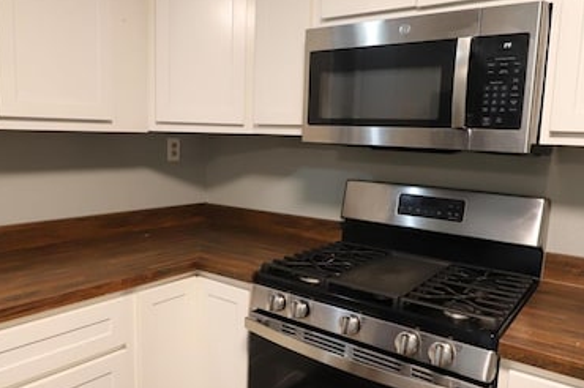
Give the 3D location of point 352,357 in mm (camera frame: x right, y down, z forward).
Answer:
(171, 463, 1310)

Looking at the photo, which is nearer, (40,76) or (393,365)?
(393,365)

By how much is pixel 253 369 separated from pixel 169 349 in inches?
13.1

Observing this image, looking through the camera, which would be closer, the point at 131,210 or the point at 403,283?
the point at 403,283

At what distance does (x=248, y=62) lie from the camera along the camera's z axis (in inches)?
75.9

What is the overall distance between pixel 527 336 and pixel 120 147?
1813 mm

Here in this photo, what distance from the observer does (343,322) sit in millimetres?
1327

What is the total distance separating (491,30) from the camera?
135 cm

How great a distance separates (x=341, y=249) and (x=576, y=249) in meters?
0.81

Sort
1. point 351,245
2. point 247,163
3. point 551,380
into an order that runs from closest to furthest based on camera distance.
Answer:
point 551,380 → point 351,245 → point 247,163

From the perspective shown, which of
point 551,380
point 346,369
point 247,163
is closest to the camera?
point 551,380

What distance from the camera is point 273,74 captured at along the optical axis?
6.09 ft

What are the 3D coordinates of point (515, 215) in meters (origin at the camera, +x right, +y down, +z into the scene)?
(0.76, 0.07, 1.59)

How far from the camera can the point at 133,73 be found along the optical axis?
187 cm

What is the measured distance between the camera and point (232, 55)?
1936mm

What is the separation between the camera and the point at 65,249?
1.86 meters

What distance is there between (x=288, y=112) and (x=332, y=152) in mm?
333

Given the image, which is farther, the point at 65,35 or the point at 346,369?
the point at 65,35

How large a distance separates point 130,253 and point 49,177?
48 centimetres

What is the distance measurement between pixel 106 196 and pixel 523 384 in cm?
179

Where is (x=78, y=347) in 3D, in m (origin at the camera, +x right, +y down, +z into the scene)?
(-0.66, 0.47, 1.41)

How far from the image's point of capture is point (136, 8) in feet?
6.05

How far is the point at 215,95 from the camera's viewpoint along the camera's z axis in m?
1.96
